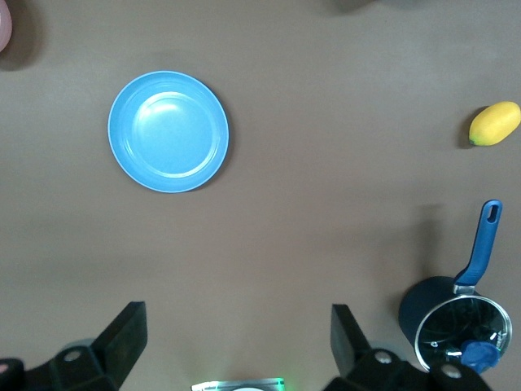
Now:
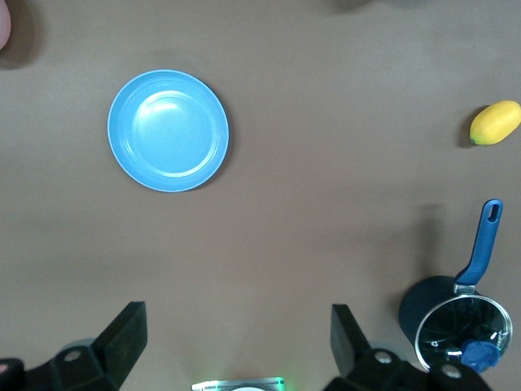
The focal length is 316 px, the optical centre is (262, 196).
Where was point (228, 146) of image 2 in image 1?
[228, 146]
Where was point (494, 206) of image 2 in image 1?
[493, 207]
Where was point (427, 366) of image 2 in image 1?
[427, 367]
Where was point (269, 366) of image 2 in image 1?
[269, 367]
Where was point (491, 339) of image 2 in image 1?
[490, 339]
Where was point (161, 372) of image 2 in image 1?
[161, 373]
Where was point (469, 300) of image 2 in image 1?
[468, 301]
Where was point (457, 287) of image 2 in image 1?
[456, 287]
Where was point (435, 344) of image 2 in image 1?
[435, 344]
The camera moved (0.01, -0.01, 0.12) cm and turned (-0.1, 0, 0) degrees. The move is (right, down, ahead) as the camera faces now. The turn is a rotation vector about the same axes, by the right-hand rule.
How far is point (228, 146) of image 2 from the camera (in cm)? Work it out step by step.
Same point in image 1: (228, 146)
Lens distortion: small
Without the rotation = (228, 146) rotated by (0.1, 0, 0) degrees = (228, 145)
Disparity in y = 145 - 146 = -1 px, too small to triangulate
Estimated depth ≈ 54.4 cm
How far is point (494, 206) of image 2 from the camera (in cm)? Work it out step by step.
Same point in image 1: (493, 207)
Lens distortion: small
Without the rotation = (493, 207) rotated by (0.1, 0, 0) degrees = (493, 206)
Disparity in x = 493 - 494 = -1 px, too small to triangulate
Estimated depth ≈ 49.2 cm
